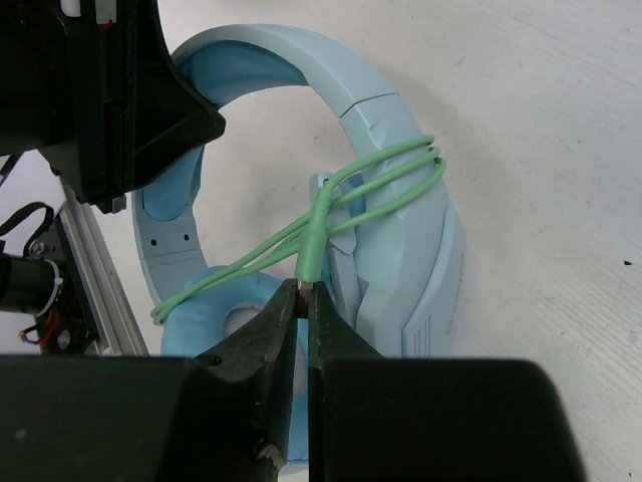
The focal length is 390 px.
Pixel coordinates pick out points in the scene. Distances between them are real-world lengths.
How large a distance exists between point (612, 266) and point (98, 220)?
1.610 feet

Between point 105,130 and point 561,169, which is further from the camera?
point 561,169

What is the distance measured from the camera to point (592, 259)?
0.671 feet

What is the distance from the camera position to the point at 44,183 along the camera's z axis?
56.1 cm

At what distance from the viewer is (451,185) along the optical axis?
0.832 ft

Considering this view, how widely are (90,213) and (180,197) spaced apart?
329mm

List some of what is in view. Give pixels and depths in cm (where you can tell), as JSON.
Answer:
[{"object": "ear cup", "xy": [226, 321], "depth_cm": 20.6}, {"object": "pale green cable", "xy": [386, 183]}]

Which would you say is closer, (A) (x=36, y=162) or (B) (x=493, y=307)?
(B) (x=493, y=307)

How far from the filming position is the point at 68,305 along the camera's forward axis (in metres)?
0.437

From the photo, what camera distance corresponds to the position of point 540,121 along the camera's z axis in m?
0.235

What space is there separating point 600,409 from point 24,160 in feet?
2.530

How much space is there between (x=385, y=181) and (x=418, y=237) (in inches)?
0.90

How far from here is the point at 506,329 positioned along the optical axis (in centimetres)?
21.7

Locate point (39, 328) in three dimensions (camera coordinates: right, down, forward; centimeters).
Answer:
(-32.5, 9.4, 44.8)

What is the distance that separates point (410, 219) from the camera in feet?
0.450

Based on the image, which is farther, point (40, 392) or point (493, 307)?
point (493, 307)

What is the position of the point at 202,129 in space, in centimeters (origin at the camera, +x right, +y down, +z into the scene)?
(-6.8, -6.7, 22.3)

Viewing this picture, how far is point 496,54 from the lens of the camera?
0.259 metres
